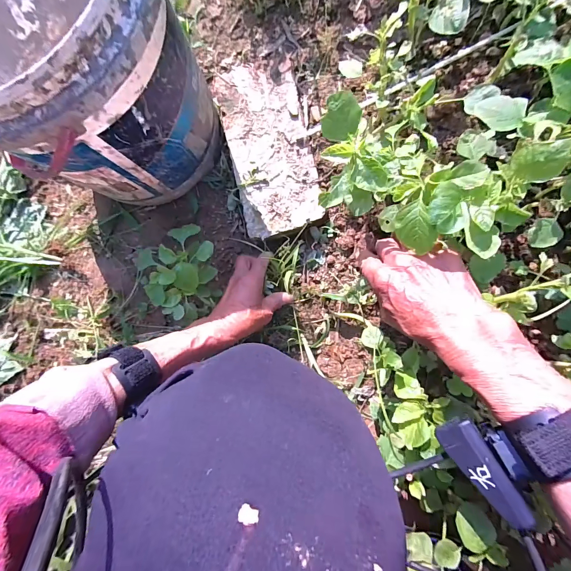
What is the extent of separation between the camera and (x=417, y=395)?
0.287 m

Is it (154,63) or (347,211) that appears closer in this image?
(154,63)

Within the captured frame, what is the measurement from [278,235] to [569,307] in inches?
13.37

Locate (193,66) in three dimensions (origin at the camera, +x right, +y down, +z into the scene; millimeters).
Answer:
(-105, -251, 356)

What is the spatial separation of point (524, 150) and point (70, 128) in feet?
1.127

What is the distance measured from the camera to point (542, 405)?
7.56 inches

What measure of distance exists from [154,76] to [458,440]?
0.403m

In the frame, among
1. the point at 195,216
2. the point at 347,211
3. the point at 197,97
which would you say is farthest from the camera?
the point at 195,216

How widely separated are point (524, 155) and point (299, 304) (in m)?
0.323

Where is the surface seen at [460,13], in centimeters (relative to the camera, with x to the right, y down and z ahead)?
(16.6, -25.9, 29.6)

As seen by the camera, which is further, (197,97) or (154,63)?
(197,97)

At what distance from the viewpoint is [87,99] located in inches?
9.55

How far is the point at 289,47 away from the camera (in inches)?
17.77

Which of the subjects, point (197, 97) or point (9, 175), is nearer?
point (197, 97)

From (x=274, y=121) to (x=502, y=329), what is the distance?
37.5 centimetres

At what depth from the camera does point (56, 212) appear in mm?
499

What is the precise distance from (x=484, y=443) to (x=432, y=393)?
0.171 m

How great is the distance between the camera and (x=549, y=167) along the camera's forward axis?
0.676 feet

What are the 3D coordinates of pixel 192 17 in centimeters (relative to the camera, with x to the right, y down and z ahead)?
(-14.7, -42.3, 49.2)

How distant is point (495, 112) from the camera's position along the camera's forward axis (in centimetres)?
22.7

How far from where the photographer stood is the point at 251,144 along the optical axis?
0.436m

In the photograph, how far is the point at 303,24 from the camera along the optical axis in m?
0.453

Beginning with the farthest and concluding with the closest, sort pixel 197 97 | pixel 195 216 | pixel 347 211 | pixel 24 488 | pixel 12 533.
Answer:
pixel 195 216 → pixel 347 211 → pixel 197 97 → pixel 24 488 → pixel 12 533
